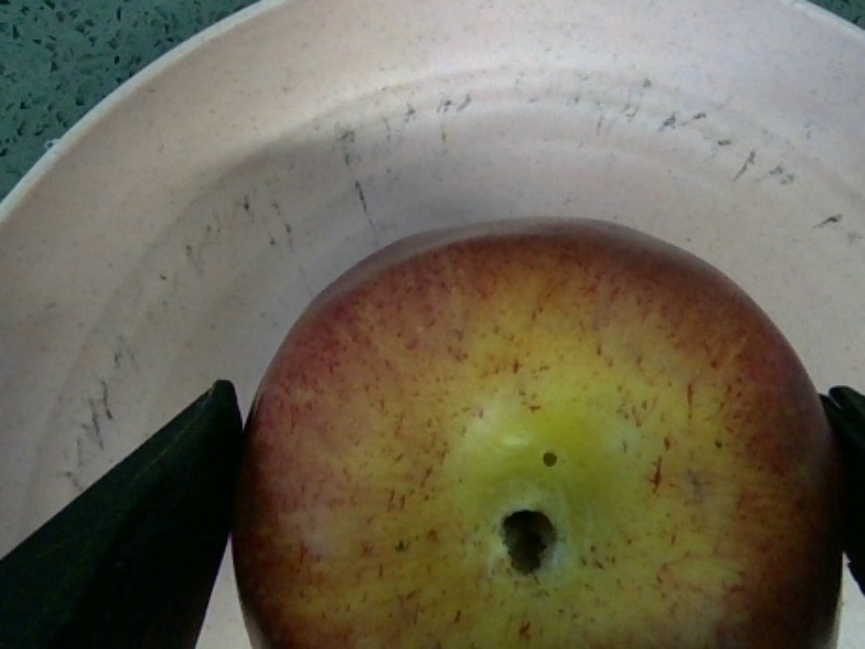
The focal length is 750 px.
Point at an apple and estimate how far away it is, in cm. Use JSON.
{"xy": [542, 469], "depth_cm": 7.2}
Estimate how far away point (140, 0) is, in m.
0.16
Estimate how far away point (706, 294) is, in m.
0.08
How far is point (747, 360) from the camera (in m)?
0.08
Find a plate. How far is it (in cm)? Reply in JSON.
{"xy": [401, 94], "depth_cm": 15.0}
